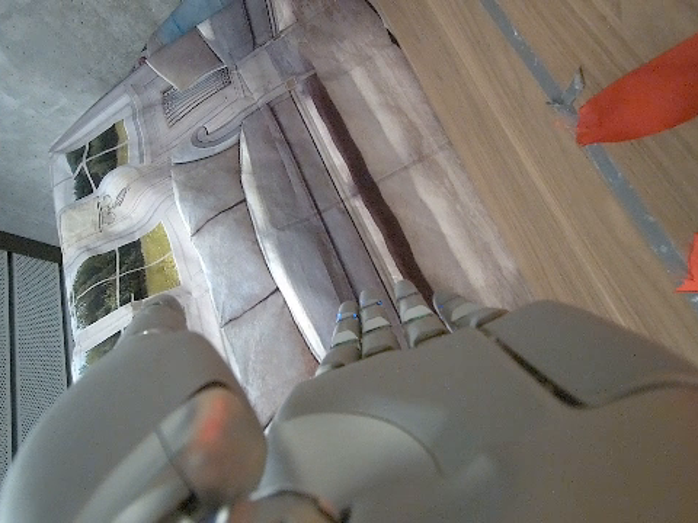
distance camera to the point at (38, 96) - 84.6 centimetres
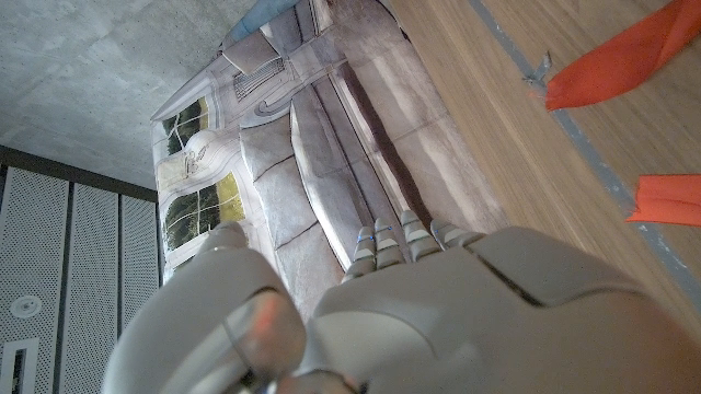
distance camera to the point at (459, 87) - 47.3 centimetres
